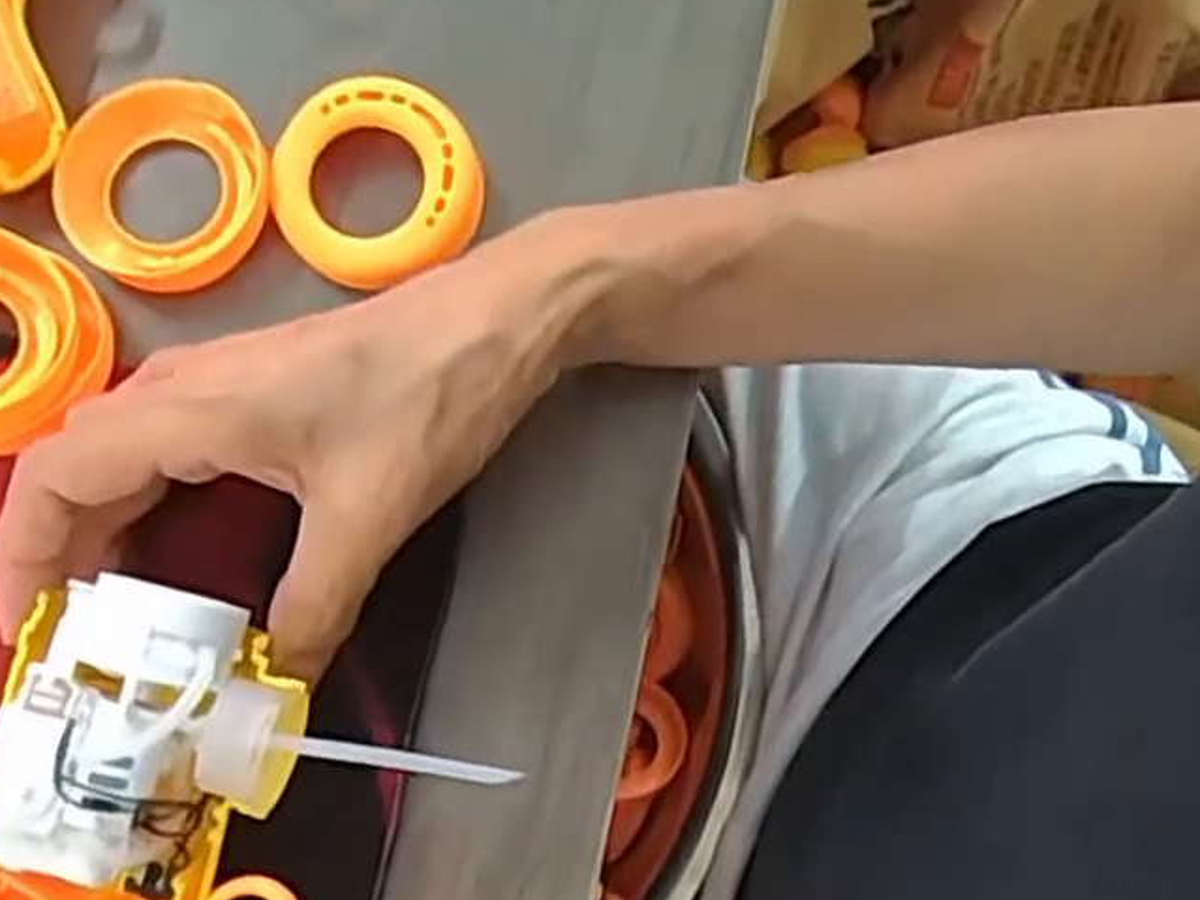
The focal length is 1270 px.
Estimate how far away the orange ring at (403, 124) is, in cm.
35.7
